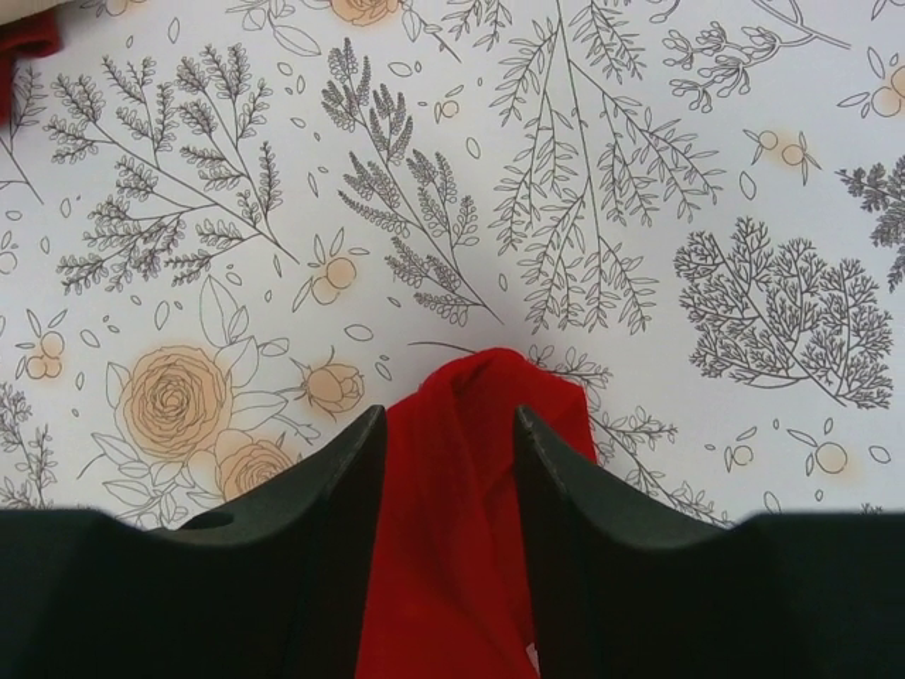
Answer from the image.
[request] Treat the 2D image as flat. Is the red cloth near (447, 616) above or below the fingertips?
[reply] In the 2D image, the red cloth near (447, 616) is below the fingertips.
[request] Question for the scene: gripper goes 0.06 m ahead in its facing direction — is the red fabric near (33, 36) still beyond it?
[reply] yep
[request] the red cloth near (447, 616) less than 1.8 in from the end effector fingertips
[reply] nope
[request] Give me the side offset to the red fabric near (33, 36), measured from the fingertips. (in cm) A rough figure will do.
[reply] For the red fabric near (33, 36): 15 cm to the left.
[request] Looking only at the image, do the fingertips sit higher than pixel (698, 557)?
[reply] Yep.
